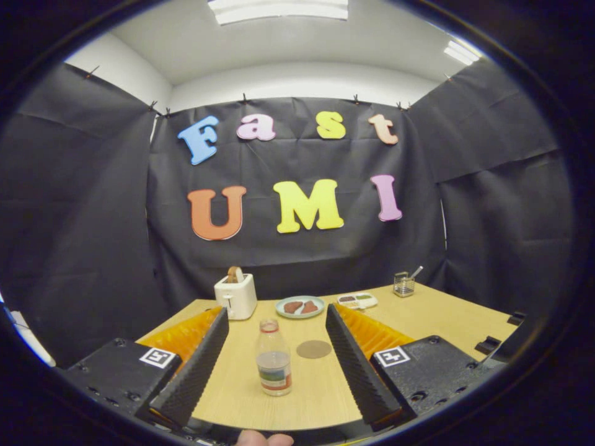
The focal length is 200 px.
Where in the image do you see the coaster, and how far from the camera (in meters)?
(313, 349), 0.450 meters

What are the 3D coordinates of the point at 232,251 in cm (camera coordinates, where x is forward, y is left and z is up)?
(94.1, 31.6, -15.7)

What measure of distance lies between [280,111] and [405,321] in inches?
55.97

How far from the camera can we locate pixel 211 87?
1566 millimetres

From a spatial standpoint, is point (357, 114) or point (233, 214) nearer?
point (233, 214)

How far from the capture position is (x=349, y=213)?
3.436 feet

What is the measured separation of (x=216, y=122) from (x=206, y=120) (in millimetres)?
81

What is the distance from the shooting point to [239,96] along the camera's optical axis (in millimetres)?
1147

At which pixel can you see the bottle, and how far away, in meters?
(273, 358), 0.269 meters

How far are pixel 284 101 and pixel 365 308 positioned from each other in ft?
4.724

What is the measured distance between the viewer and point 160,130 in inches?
38.53

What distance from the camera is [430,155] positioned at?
3.787ft

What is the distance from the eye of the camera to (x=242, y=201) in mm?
989

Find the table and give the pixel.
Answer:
(432, 310)

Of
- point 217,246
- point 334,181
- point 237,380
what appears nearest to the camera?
point 237,380

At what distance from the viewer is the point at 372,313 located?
645mm

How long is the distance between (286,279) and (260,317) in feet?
1.013

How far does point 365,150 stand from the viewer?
112.7 centimetres

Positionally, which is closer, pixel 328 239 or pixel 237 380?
pixel 237 380

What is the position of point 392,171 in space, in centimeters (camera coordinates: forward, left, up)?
(111.8, -58.6, 36.5)
